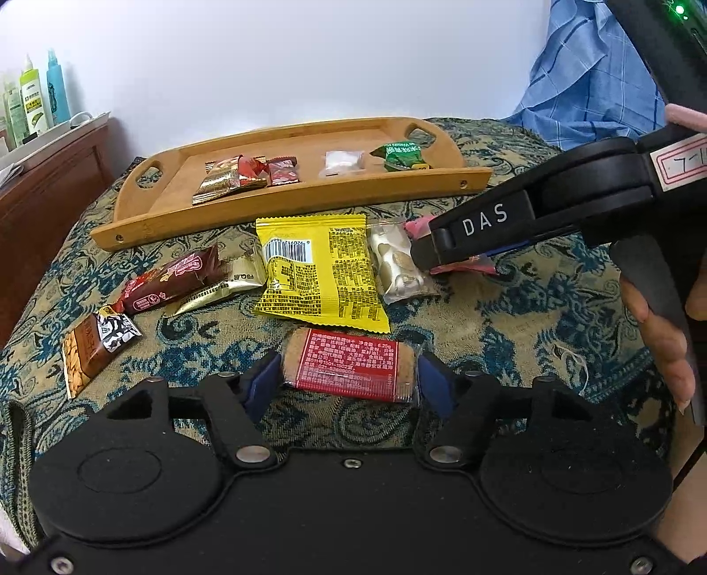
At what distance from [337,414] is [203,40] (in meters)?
0.68

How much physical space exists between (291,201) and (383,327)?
13.9 centimetres

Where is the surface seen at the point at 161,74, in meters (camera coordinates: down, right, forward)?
(-0.411, -0.387, 0.487)

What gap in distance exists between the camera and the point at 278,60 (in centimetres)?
53.7

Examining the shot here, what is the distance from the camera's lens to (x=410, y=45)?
0.56m

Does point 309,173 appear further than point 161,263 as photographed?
Yes

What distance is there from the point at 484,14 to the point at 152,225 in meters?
0.78

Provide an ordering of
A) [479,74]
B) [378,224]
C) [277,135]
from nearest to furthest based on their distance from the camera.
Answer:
1. [378,224]
2. [277,135]
3. [479,74]

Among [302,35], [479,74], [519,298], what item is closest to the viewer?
[519,298]

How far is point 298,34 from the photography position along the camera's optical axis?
51.0cm

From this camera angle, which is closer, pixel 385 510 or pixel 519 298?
pixel 385 510

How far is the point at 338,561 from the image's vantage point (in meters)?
0.04

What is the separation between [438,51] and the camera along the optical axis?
57.7cm

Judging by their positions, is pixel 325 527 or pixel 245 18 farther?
pixel 245 18

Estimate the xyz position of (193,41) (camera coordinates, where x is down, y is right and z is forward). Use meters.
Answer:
(-0.465, -0.312, 0.464)

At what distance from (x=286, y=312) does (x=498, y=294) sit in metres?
0.13

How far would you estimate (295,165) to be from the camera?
1.074ft

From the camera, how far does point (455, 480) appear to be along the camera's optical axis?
2.05 inches

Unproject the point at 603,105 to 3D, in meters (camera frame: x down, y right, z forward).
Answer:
(-0.400, 0.578, 0.512)

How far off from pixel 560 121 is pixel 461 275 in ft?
2.20

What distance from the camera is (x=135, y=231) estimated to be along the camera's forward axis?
24.1 cm

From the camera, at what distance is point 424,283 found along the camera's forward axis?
193 mm

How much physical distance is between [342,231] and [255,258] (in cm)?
5.9
